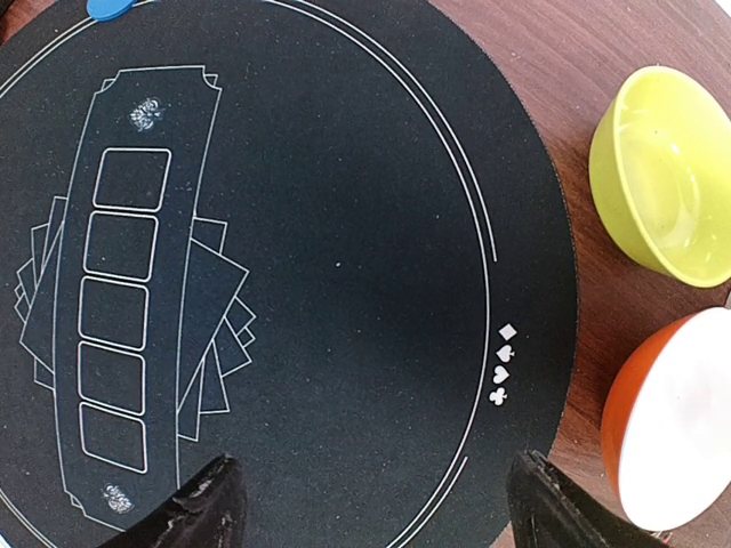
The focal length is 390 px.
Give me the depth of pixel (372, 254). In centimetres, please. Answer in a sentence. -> I'd say 17.8 cm.
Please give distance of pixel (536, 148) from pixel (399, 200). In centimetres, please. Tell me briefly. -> ~8.0 cm
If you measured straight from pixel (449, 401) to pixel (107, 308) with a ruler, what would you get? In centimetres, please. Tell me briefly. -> Somewhere around 18.1 cm.
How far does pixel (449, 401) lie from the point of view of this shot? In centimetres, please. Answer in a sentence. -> I'd say 17.8 cm.
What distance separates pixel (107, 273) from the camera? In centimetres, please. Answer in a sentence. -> The depth is 17.1 cm.
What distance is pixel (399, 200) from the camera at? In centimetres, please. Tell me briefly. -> Approximately 18.0 cm.
